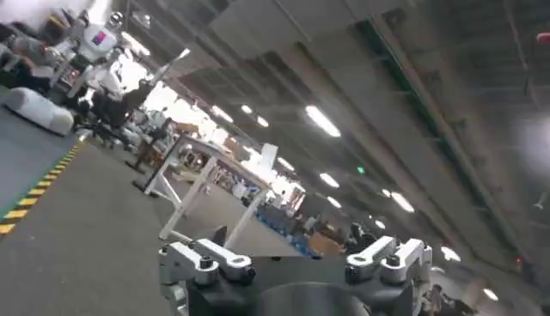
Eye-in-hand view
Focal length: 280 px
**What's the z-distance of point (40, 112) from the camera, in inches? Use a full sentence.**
From the lens, point (40, 112) is about 111 in away.

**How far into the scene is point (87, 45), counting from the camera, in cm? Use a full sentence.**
Point (87, 45) has a depth from the camera of 307 cm.

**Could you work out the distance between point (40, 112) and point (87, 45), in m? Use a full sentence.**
Measured point to point, point (40, 112) and point (87, 45) are 0.88 m apart.

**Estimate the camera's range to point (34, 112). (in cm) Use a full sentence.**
Measured from the camera, point (34, 112) is 279 cm away.

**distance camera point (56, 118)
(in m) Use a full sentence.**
The range from the camera to point (56, 118) is 2.93 m.

